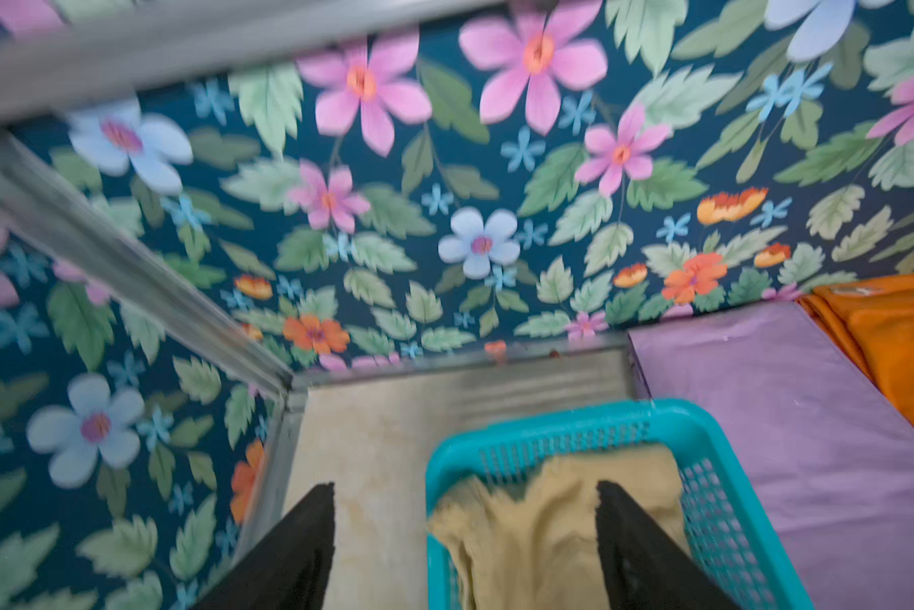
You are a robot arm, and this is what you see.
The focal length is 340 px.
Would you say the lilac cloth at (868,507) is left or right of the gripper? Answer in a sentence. Relative to the end effector, the lilac cloth at (868,507) falls on the right.
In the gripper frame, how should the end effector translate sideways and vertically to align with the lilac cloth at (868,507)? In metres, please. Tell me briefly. Go 0.363 m right and 0.208 m down.
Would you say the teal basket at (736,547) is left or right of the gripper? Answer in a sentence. Relative to the end effector, the teal basket at (736,547) falls on the right.
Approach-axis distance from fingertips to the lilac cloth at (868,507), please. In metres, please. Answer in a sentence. Measured along the approach axis, the fingertips are short of the lilac cloth at (868,507) by 0.138 m.
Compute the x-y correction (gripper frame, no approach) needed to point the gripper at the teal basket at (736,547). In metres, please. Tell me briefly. Go 0.212 m right and 0.199 m down.
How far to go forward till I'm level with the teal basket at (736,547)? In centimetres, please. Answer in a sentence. To be level with the teal basket at (736,547), the gripper must still advance 10.0 cm.
